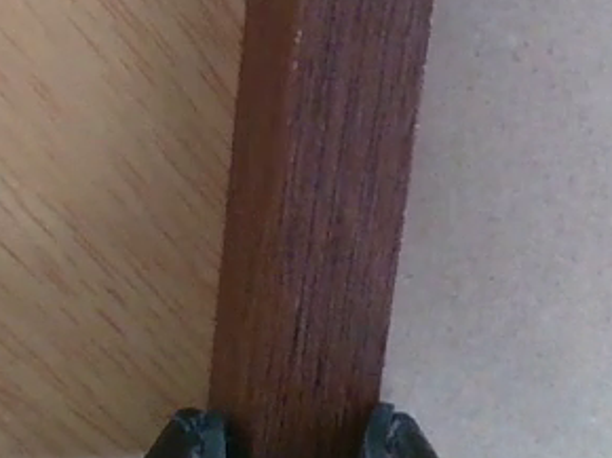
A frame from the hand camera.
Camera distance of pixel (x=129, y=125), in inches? In camera coordinates, pixel (x=129, y=125) has a depth of 3.5 inches.
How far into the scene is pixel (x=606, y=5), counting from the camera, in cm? From the viewpoint of this photo, pixel (x=606, y=5) is 11.1 centimeters away.
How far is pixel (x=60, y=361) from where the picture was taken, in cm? The distance from the camera to pixel (x=60, y=361) is 9.4 centimeters.
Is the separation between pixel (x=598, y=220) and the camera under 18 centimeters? yep
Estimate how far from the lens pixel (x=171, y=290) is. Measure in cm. The depth of pixel (x=171, y=290) is 9.7 centimeters.
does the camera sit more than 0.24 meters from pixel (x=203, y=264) nope
